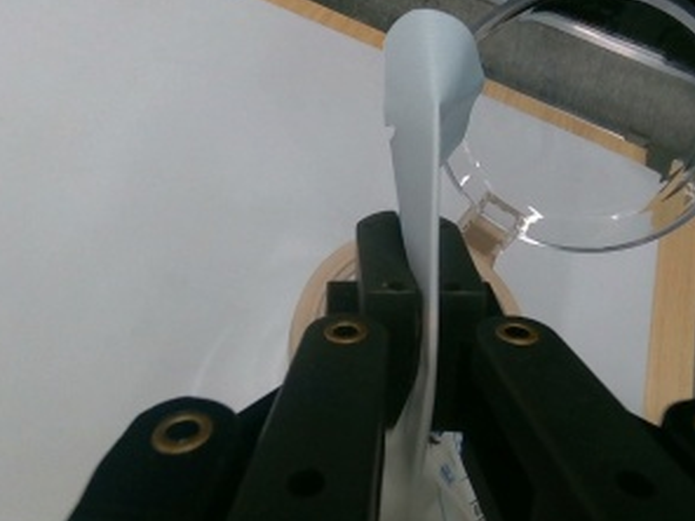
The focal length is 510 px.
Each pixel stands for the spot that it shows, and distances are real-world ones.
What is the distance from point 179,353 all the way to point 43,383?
58 mm

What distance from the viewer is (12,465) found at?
21.4 cm

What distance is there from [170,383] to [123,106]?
0.532ft

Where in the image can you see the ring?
[325, 296]

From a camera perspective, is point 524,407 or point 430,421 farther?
point 430,421

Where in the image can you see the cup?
(621, 127)

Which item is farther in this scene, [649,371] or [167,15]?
[167,15]

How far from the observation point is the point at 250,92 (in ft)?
1.031

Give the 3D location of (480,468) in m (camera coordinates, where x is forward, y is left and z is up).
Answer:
(0.078, -0.021, -0.033)

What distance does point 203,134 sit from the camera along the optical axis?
0.296 metres

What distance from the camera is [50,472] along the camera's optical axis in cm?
21.5

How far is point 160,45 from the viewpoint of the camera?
0.317m

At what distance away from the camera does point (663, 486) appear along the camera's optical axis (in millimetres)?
49

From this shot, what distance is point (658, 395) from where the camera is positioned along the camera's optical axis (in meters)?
0.283

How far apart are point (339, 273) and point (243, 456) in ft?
0.374

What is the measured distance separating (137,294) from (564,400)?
0.753 feet

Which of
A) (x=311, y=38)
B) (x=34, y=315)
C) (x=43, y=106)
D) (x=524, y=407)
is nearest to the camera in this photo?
(x=524, y=407)

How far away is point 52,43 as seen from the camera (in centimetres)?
30.4

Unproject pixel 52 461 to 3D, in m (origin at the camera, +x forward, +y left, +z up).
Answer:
(0.217, 0.124, -0.085)
